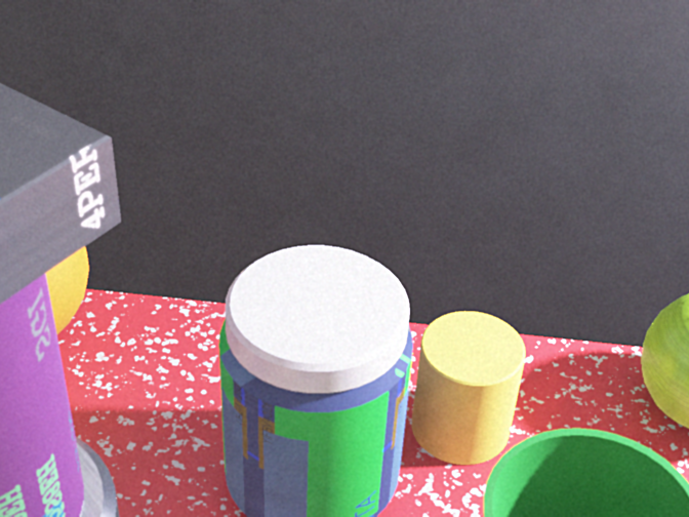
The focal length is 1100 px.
The jar at [314, 384] or the spot at pixel [447, 46], which one's closer? jar at [314, 384]
Please tell me the depth of the spot at pixel [341, 484] as seen from the camera. Answer in inches. No need to be exact. Just the number. 17
Tell me the distance from the camera to the cylinder at [467, 387]. Answer in inches. No need to be exact. Just the number. 18
